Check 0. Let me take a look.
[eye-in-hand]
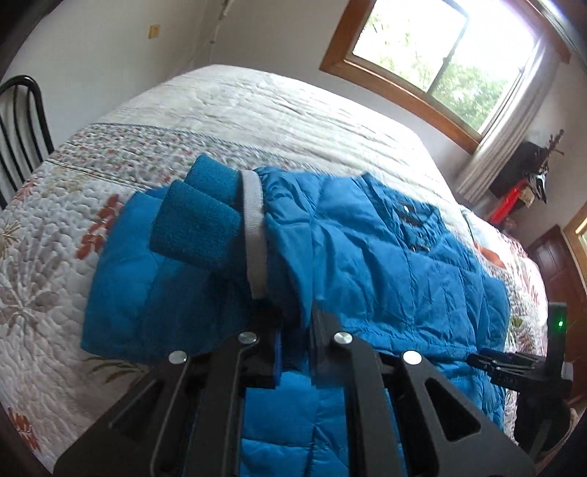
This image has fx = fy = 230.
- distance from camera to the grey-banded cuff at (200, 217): 10.1 cm
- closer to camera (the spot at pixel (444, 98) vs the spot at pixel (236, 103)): The spot at pixel (236, 103)
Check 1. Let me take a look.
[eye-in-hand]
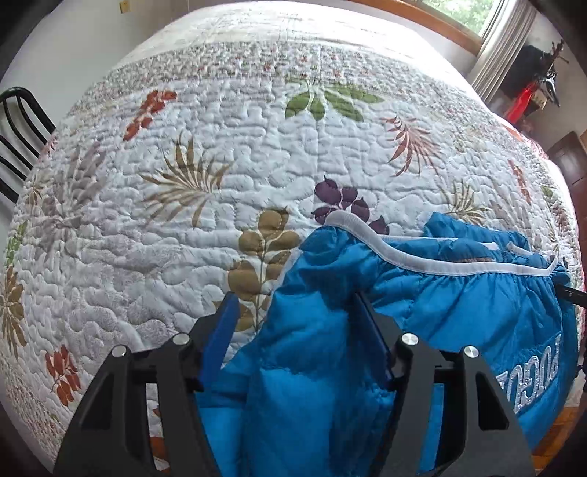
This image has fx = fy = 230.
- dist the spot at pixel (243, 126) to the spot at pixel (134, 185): 12.0 cm
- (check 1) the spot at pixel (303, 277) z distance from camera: 11.5 cm
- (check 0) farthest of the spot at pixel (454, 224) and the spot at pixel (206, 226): The spot at pixel (454, 224)
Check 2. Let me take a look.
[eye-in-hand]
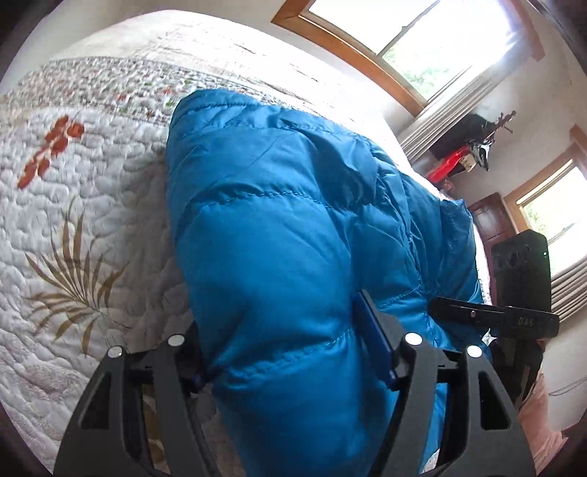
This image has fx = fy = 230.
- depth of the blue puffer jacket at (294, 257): 8.7 cm
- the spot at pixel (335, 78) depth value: 64.5 cm
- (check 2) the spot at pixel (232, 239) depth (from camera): 8.2 cm
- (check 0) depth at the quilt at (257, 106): 49.7 cm
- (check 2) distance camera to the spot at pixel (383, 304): 11.0 cm
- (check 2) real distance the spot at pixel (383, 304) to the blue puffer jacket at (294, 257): 5.9 cm
